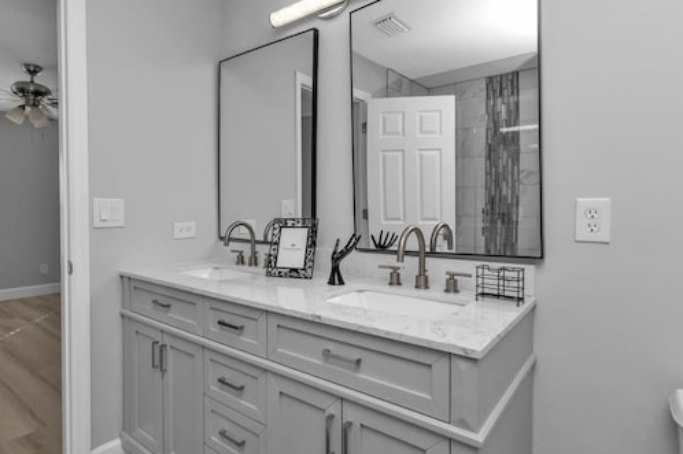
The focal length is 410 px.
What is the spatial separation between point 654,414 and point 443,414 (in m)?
0.72

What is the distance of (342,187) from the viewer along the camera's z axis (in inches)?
70.7

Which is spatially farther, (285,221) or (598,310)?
(285,221)

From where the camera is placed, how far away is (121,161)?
1.79 m

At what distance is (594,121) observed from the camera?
127cm

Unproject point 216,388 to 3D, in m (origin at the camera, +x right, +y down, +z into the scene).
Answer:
(-0.43, 0.56, 1.39)

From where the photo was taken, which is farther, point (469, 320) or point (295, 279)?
point (295, 279)

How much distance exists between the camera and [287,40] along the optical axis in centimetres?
193

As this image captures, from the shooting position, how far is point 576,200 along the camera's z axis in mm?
1299

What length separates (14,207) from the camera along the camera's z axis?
4.94 metres

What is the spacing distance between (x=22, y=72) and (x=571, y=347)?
4481 mm

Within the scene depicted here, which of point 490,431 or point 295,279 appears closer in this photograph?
point 490,431

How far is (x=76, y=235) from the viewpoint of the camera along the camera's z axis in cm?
163

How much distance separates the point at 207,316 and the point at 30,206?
5119mm

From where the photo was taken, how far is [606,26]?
1.25 m

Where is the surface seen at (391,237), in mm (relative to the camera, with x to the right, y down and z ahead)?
(191, 43, 1640)

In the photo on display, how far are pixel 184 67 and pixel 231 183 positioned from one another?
2.05 feet

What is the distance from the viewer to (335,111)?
1.80 meters

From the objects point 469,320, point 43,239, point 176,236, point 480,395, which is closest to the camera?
point 480,395

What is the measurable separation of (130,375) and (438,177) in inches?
60.2

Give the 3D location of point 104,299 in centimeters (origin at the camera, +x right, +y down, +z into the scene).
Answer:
(-103, 32, 174)

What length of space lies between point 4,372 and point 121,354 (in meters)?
1.74

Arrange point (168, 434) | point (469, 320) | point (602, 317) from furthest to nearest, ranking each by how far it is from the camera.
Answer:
point (168, 434) > point (602, 317) > point (469, 320)
